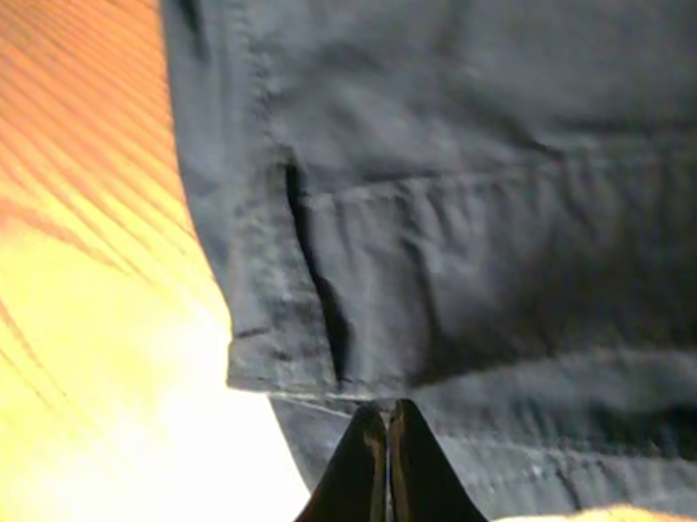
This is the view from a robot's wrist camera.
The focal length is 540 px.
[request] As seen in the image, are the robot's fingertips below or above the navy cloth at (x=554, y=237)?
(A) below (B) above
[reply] A
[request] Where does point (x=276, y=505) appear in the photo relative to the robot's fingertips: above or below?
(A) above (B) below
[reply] B
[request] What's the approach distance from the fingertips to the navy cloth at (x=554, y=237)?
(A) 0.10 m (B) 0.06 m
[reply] B
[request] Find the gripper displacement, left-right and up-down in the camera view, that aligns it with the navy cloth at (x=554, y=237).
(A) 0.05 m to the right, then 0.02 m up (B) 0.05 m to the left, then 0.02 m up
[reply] A
